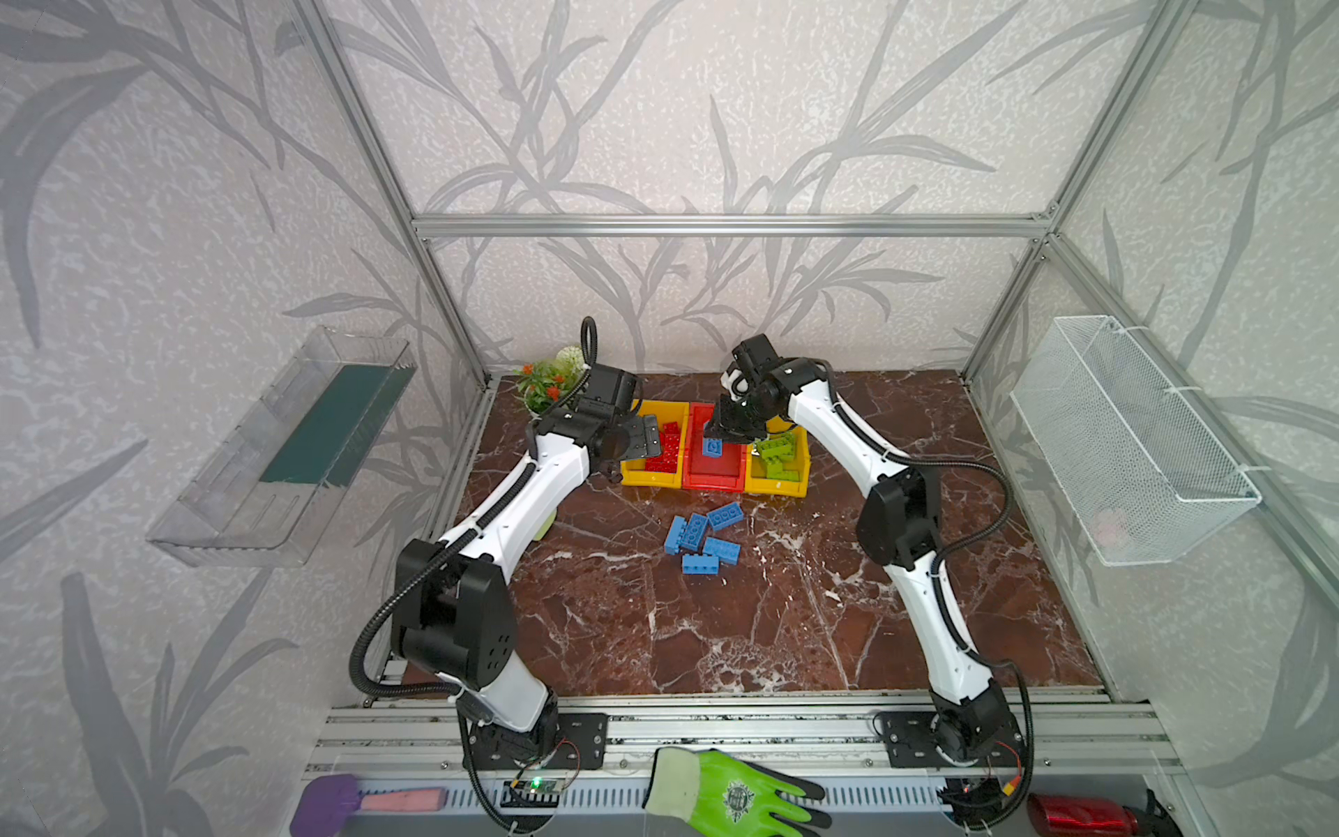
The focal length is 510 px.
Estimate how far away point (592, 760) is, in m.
0.732
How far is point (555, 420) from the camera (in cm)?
61.8
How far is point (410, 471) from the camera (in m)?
0.996
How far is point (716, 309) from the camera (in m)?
1.138
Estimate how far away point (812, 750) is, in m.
0.743
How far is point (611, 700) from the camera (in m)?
0.802
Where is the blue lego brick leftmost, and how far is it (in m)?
(678, 522), 0.952 m
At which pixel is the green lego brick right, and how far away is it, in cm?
(777, 471), 102.8 cm
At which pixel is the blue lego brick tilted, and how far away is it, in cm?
(690, 536), 94.4 cm
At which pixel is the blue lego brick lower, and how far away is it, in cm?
(700, 563), 90.6 cm
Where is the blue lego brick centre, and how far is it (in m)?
(728, 552), 0.932 m
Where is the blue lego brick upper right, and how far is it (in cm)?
(723, 517), 96.6 cm
